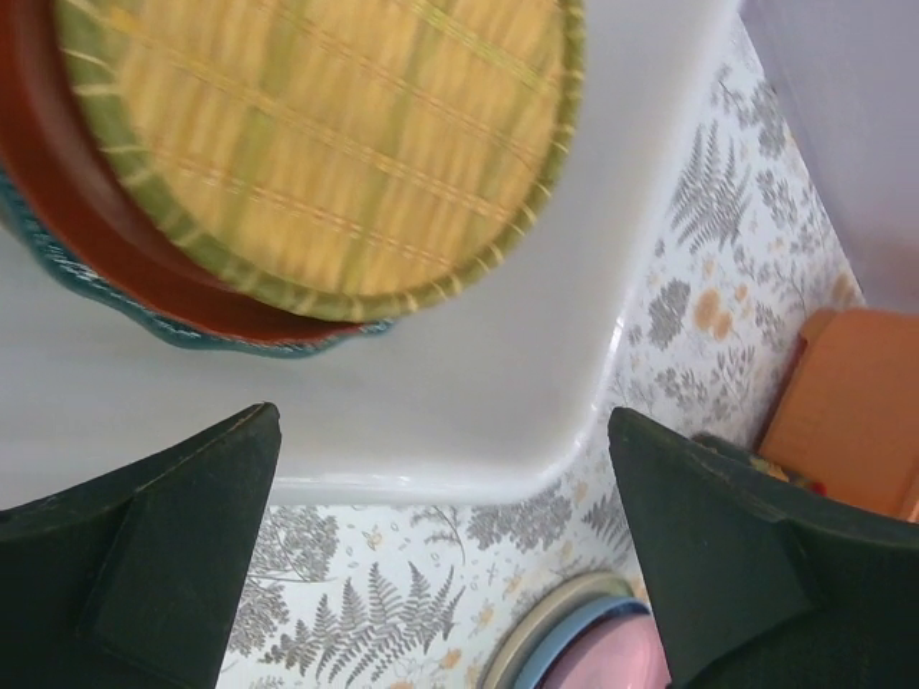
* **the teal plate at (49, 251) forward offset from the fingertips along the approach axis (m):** 0.043
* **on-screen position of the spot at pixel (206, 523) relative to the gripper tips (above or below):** below
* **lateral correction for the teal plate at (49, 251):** left
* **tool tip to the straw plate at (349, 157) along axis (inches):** 3.8
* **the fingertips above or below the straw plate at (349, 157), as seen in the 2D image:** below
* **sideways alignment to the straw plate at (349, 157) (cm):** left by 3.4
